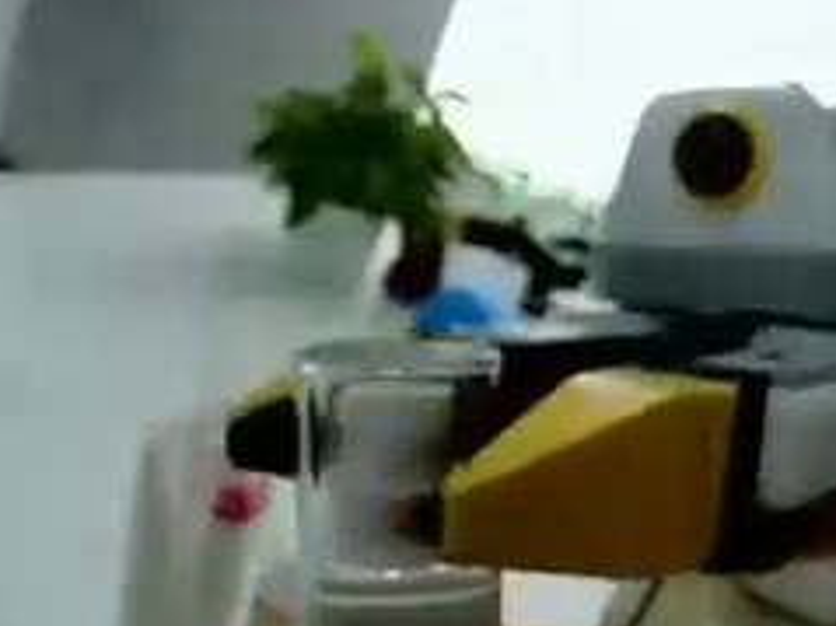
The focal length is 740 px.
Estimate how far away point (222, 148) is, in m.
2.828
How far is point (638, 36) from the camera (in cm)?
210.5
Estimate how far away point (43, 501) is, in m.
0.485
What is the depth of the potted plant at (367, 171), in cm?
113.7
